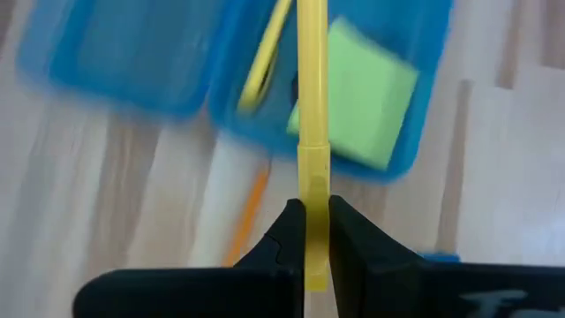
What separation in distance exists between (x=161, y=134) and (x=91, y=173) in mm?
59

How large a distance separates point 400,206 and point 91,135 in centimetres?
23.9

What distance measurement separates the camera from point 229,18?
219 millimetres

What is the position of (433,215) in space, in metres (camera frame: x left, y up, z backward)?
(-0.114, -0.042, -0.219)

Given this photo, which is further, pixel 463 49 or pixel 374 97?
pixel 463 49

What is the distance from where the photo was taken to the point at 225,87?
0.217 metres

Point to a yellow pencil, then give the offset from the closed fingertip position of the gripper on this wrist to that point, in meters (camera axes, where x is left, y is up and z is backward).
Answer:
(311, 105), offset (0.001, 0.038, 0.014)

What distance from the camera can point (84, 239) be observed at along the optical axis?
20.6cm

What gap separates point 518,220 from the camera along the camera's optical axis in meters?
0.222

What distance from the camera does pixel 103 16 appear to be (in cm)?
22.1

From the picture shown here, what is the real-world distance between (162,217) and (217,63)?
123 millimetres

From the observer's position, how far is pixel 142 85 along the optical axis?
0.711ft

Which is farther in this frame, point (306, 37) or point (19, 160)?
point (19, 160)

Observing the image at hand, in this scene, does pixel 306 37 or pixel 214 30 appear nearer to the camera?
pixel 306 37

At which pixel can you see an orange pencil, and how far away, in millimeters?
[247, 212], 213 millimeters

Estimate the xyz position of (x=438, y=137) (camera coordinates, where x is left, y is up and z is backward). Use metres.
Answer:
(-0.121, 0.019, -0.225)

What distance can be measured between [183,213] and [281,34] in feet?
0.512

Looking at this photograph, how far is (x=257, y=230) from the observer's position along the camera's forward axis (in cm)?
21.2

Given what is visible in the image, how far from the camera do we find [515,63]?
23.5 cm
